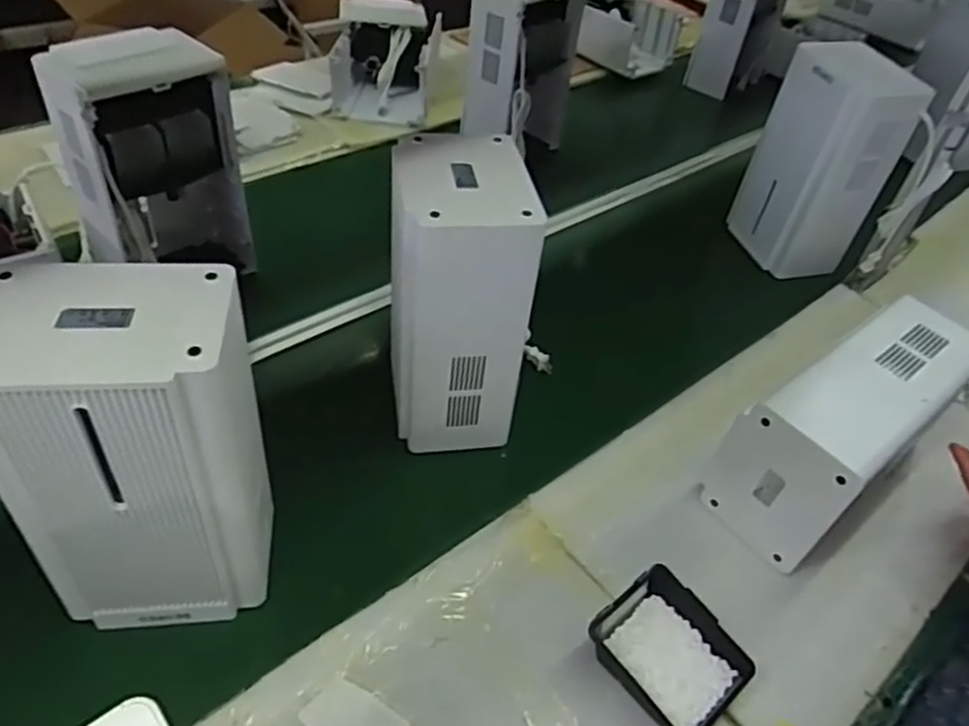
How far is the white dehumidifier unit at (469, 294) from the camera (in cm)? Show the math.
Edge pixels: (467, 135), (467, 449)
Actual span: about 37.9 cm
Apparent span = 449 - 135 = 314 px
Focal length: about 720 px
Distance = focal length * actual span / apparent span = 720 * 37.9 / 314 = 86.9 cm
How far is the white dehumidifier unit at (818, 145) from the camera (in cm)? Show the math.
Edge pixels: (879, 52), (761, 268)
Actual span: about 42.5 cm
Apparent span = sqrt((879 - 761)^2 + (268 - 52)^2) = 246 px
Distance = focal length * actual span / apparent span = 720 * 42.5 / 246 = 124.4 cm
